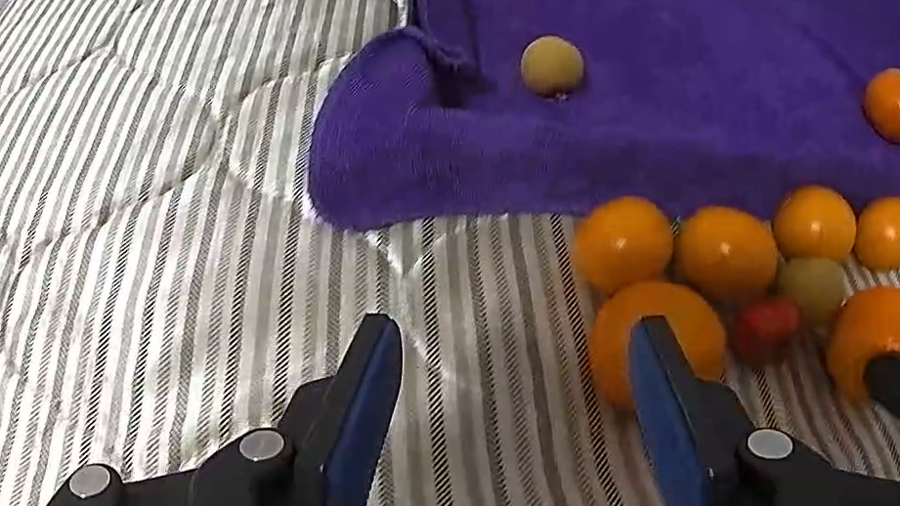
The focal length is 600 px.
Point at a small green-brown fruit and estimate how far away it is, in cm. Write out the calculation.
Position in the image: (550, 65)
Opposite edges: (520, 66), (585, 66)
Size in the image = 585 - 520 = 65 px
Real size ≈ 2.8 cm
Depth = focal length × real size / size in the image = 600 × 2.8 / 65 = 25.8 cm
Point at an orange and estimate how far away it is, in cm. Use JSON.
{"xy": [897, 103], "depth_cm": 26.9}
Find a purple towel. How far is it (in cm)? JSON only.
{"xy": [682, 47], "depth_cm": 30.1}
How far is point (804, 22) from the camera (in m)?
0.347
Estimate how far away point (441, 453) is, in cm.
15.8
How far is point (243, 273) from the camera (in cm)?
18.4
